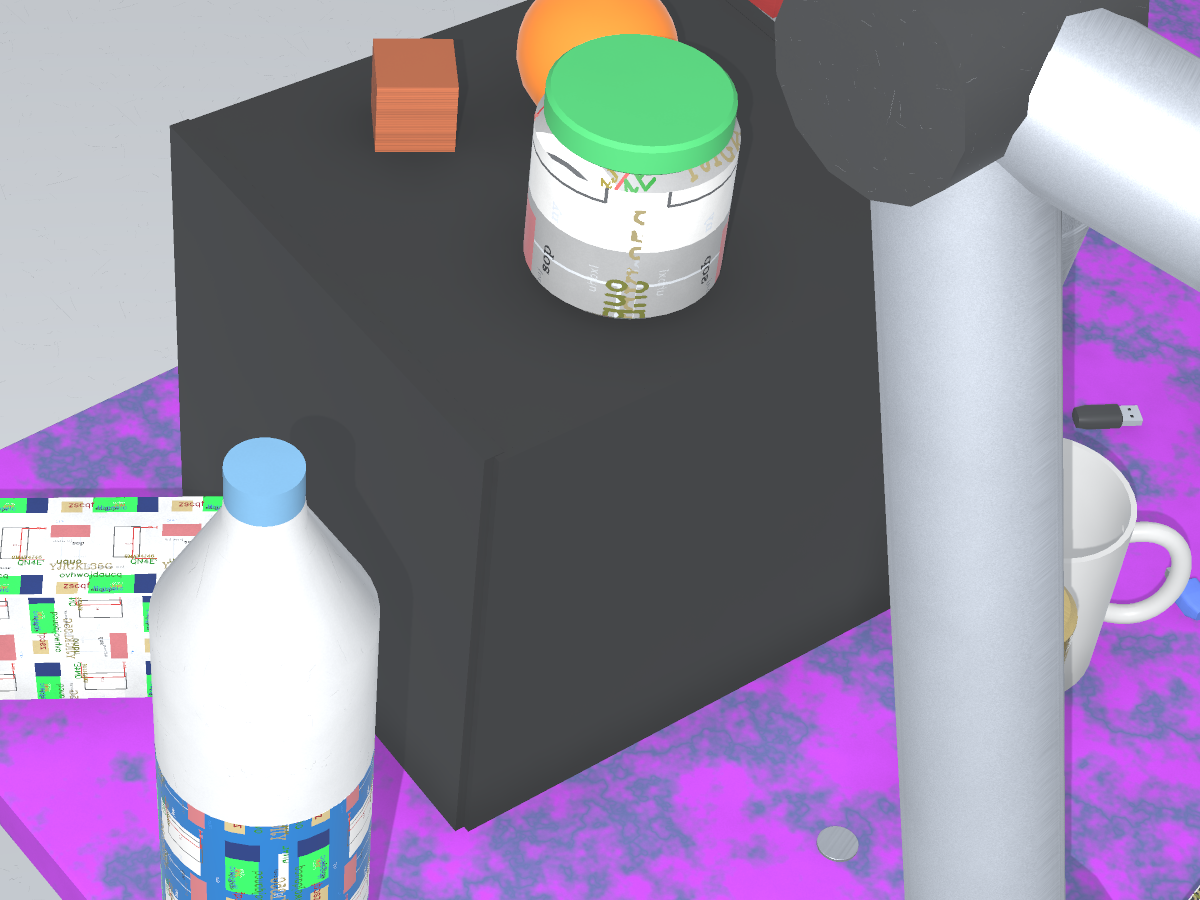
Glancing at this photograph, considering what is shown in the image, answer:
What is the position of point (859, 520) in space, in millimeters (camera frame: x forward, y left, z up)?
(1285, -125, -34)

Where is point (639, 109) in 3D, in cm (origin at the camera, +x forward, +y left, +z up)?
(108.7, -1.6, 13.9)

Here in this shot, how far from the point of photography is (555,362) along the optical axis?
3.654 ft

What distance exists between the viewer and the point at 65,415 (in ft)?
8.757

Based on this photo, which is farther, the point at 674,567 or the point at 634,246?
the point at 674,567

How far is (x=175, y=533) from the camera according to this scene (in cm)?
125.7

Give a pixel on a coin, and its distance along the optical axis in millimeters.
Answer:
(837, 844), 1251 millimeters

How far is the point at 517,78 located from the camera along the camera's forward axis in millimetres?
1250

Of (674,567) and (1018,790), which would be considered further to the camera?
(674,567)

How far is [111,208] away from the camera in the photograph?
290.0cm

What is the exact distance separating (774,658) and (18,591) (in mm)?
369

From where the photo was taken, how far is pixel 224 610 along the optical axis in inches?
38.55

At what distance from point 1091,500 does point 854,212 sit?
22.4 cm

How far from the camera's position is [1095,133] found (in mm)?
730

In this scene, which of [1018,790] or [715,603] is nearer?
[1018,790]

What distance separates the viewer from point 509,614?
1145mm

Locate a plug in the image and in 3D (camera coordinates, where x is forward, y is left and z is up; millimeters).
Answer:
[1106, 416], at (1466, -279, 18)

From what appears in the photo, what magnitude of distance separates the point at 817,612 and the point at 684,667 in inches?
3.39

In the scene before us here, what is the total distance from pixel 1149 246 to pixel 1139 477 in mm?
721
